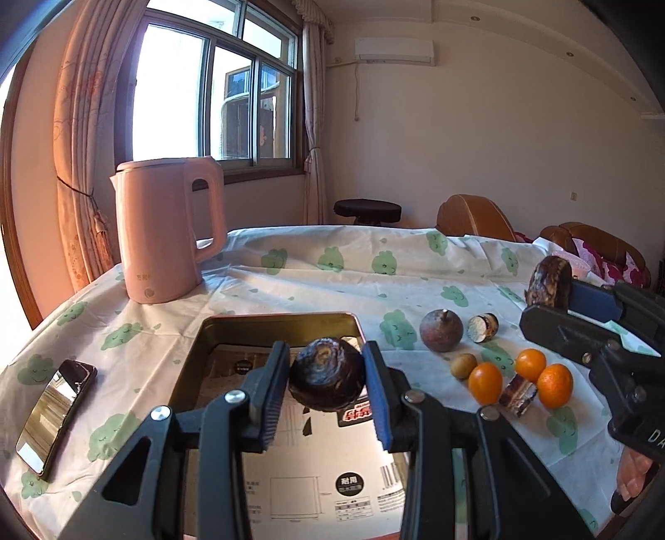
Q1. Give the depth of the surface at [252, 158] relative to the camera. A rough figure will do.
A1. Approximately 5 ft.

Q2. How far from the camera would you say the surface at [370, 123] is? A rough figure will do.
A2. Approximately 7 ft.

Q3. Is the surface at [289, 168] in excess of 13 ft from the lens? Yes or no?
A3. No.

